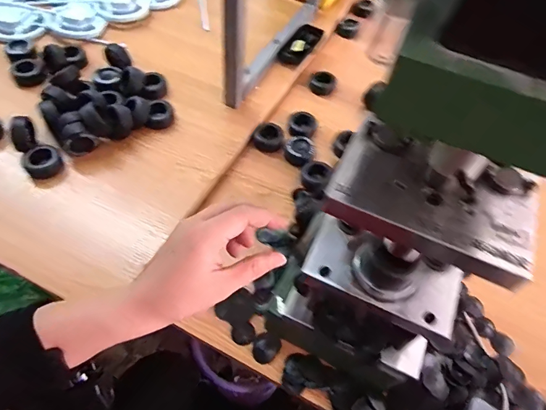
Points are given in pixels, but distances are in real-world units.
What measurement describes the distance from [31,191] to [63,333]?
0.333 m

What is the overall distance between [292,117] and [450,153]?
430 millimetres

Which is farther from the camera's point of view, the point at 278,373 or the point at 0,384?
the point at 278,373

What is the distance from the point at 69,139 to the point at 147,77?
0.592 feet

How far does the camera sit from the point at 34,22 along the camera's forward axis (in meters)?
0.750

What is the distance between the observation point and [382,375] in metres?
0.464

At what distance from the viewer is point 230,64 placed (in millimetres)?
598

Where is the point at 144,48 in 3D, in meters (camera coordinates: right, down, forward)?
(-0.258, -0.313, 0.810)

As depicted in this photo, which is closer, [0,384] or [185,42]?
[0,384]

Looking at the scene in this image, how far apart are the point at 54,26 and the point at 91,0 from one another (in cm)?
10.1

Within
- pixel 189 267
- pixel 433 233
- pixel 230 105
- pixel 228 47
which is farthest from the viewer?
pixel 230 105

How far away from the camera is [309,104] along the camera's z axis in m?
0.736

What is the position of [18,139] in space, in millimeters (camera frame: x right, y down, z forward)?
(-351, -90, 557)

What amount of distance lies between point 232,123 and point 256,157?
6.9cm

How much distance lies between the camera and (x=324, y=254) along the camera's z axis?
384 millimetres

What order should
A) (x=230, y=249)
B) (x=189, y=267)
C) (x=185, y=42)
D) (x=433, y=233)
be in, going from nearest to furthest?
(x=433, y=233)
(x=189, y=267)
(x=230, y=249)
(x=185, y=42)

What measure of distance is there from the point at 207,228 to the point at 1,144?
0.475 meters

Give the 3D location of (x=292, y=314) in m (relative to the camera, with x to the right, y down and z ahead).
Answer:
(0.021, 0.120, 0.444)

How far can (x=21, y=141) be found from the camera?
566mm

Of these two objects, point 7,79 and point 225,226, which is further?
point 7,79

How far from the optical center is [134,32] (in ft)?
2.597

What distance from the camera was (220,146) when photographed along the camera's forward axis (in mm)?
622

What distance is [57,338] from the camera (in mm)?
302
